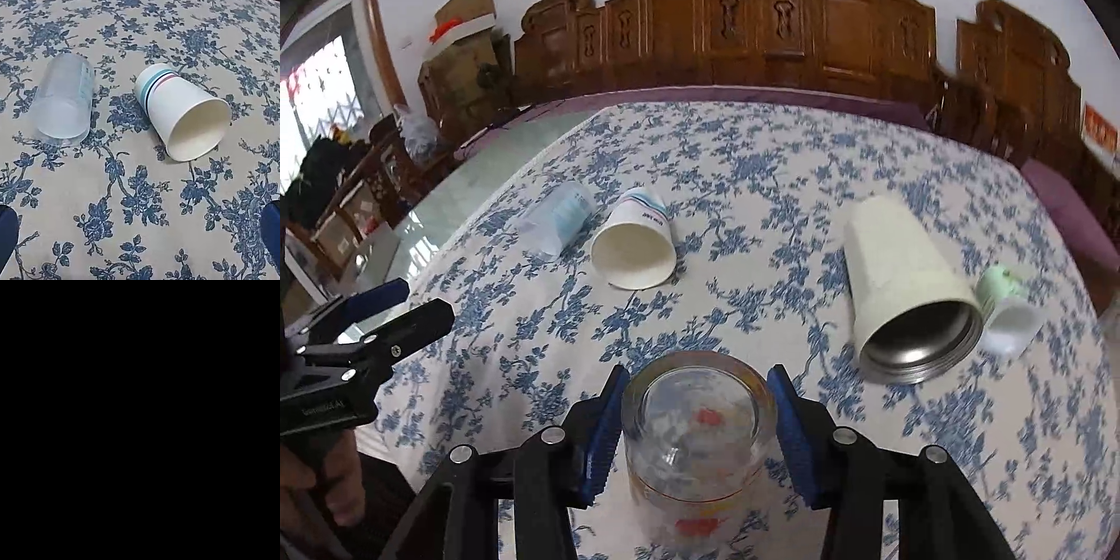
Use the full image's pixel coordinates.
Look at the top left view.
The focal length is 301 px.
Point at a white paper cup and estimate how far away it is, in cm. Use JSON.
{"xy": [183, 118], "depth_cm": 24.8}
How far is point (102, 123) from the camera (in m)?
0.309
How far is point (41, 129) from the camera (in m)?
0.284
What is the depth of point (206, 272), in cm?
20.7
